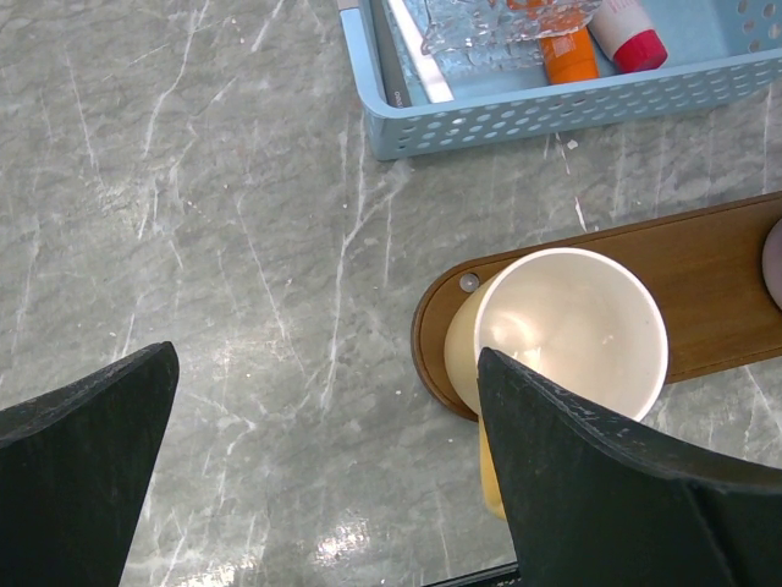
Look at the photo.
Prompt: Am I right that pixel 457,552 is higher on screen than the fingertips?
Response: no

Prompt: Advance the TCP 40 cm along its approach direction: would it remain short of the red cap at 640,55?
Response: no

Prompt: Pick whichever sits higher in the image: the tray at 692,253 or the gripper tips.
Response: the tray at 692,253

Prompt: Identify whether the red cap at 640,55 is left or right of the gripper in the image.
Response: right

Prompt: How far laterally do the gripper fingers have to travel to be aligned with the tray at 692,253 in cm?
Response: right by 22.2 cm

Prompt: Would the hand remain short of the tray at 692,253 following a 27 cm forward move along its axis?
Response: no

